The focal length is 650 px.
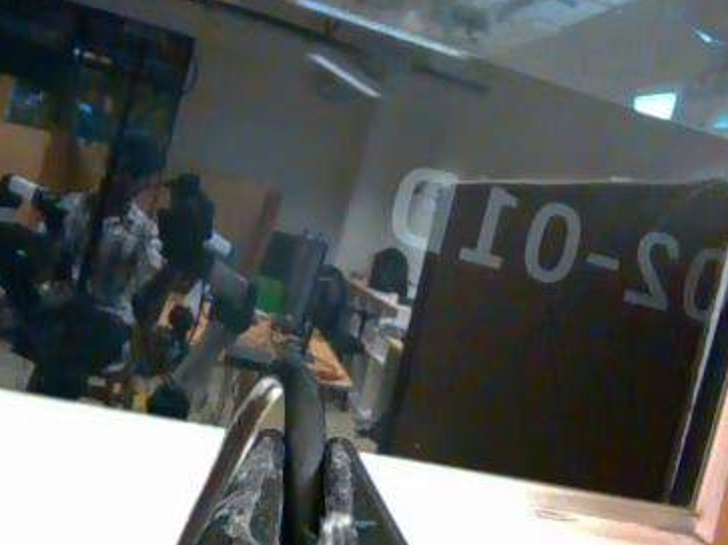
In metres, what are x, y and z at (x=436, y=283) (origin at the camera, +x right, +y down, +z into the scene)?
(0.075, 0.011, 0.702)

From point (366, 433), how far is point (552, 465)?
21.9 centimetres

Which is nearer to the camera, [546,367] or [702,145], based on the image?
[546,367]

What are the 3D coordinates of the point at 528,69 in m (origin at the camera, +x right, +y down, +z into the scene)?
(0.195, -0.244, 0.784)

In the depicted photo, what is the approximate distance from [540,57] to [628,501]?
539 millimetres

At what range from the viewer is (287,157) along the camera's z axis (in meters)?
0.743

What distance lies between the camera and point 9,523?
1.861 feet

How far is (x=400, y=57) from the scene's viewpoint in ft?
2.498

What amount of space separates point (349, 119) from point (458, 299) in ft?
0.796

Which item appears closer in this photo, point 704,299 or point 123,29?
point 123,29

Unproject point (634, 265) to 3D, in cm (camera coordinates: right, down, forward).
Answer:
(30.5, -0.9, 76.5)

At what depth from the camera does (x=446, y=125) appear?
770 millimetres

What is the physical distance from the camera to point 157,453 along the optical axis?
664 mm

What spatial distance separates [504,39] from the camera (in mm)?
774

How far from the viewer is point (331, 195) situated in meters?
0.753

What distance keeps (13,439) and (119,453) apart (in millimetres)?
103

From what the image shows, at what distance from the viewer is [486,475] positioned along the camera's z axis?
29.52 inches

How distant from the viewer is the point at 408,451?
28.20 inches

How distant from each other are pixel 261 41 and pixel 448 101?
23.0 cm

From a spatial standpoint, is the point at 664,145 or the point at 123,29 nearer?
the point at 123,29

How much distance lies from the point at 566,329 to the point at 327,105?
1.218 ft
